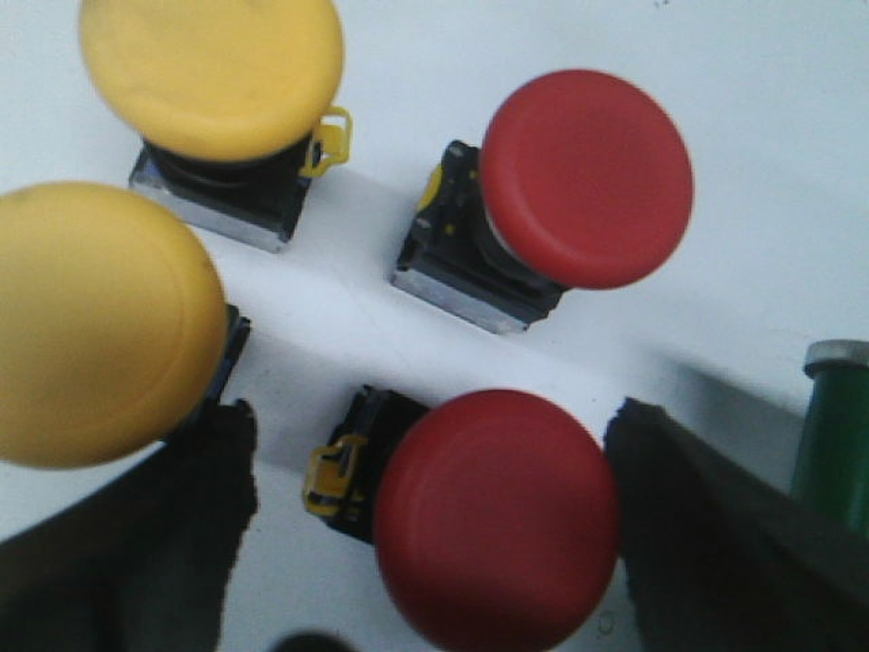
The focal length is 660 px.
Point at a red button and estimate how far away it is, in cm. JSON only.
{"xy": [496, 518], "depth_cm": 9.6}
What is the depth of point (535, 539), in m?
0.10
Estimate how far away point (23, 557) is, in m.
0.07
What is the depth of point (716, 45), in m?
0.22
